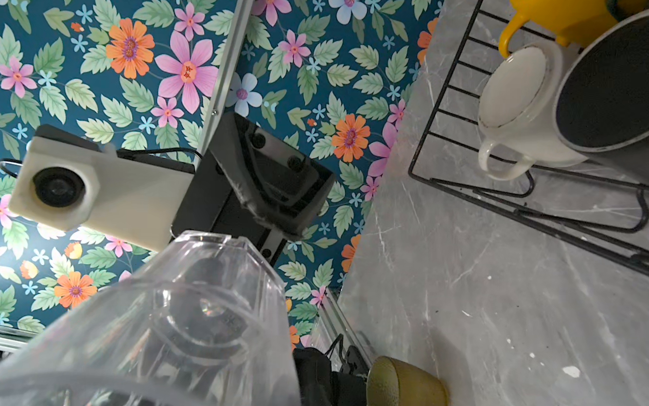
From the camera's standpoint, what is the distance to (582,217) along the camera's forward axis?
1.096ft

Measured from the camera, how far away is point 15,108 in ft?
2.00

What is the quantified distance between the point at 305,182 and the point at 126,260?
0.72m

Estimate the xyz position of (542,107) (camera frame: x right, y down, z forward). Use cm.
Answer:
(17.2, -7.1, 28.3)

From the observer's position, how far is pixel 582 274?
1.046 ft

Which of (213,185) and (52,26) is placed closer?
(213,185)

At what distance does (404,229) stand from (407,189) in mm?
75

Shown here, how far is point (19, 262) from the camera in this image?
0.66m

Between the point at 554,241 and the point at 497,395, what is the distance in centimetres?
16.1

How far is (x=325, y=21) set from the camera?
28.92 inches

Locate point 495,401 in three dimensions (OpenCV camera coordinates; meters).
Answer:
(0.176, 0.196, 0.354)

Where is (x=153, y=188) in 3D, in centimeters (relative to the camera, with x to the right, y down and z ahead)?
(-9.7, -0.8, 17.7)

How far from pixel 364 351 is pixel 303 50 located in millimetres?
600

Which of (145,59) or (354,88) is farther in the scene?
(354,88)

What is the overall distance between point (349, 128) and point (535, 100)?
0.53 m

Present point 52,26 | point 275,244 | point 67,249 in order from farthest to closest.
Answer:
1. point 67,249
2. point 52,26
3. point 275,244

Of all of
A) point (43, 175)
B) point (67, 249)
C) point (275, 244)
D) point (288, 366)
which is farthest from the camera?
point (67, 249)

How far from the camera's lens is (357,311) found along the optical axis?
26.52 inches

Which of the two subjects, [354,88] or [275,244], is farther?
[354,88]

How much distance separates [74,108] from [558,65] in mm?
793

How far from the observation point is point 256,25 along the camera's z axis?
70.0cm

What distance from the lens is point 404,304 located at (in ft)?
1.77

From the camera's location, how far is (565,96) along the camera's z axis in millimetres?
242
